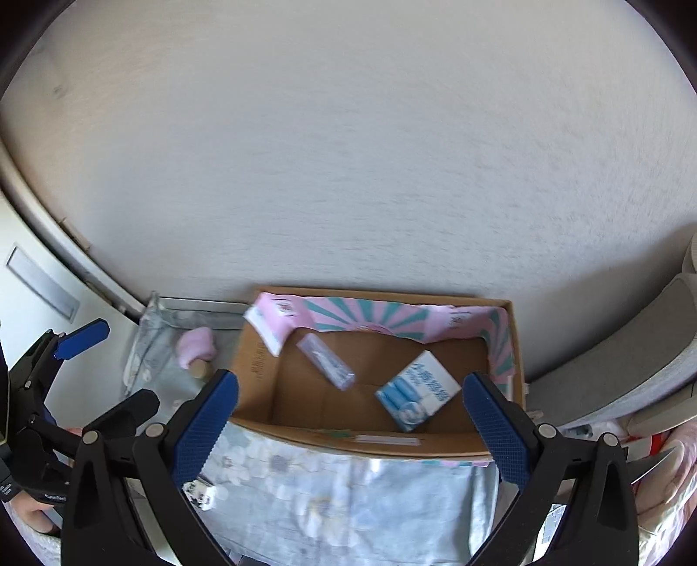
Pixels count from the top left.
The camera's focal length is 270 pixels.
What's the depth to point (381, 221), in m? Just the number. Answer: 0.244
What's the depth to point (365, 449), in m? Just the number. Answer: 0.211
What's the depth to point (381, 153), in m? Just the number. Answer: 0.182
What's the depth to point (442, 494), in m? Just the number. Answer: 0.246
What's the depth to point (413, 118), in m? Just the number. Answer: 0.154
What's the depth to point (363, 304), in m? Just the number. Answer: 0.326
